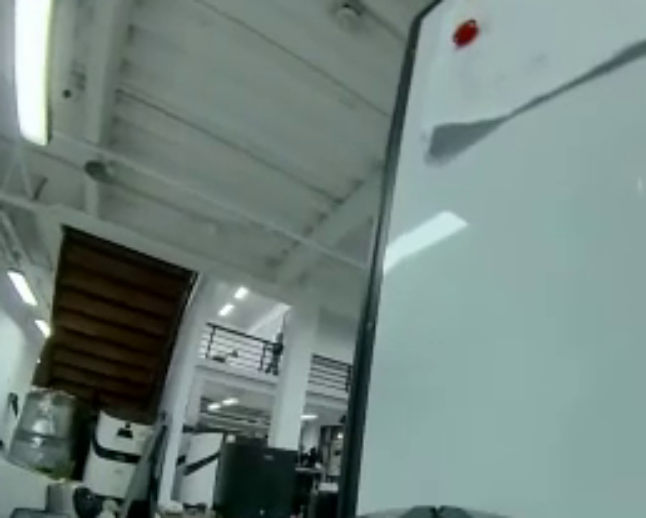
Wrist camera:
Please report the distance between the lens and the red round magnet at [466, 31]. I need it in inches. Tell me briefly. The camera is separated from the red round magnet at [466, 31] by 11.3 in.
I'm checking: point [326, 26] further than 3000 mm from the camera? no
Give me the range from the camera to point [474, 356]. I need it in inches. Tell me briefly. The estimated depth of point [474, 356] from the camera is 6.1 in.
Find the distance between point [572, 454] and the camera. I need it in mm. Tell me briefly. In this image, the depth of point [572, 454] is roughly 96 mm.
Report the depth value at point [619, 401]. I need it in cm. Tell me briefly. From the viewpoint of this photo, point [619, 401] is 8.9 cm away.
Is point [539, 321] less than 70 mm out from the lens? no
